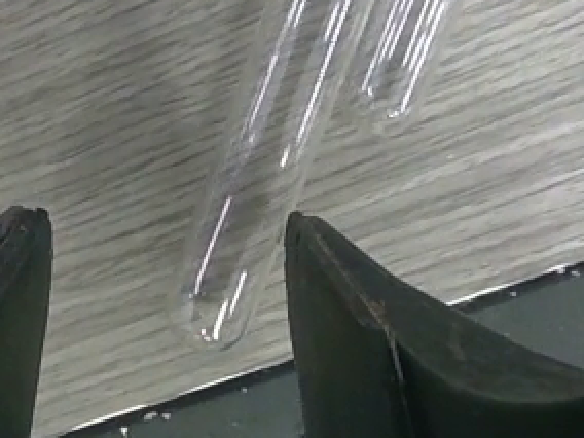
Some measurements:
The distance between the camera and the point at 167,350 comes out to 0.18m.
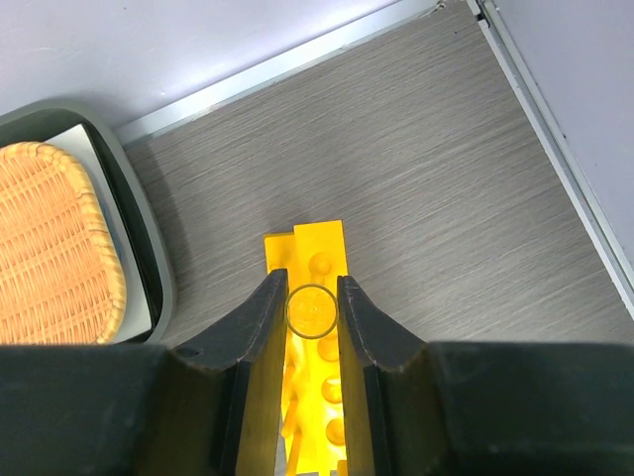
The distance between the camera and the point at 293,190 comes out to 0.40m.
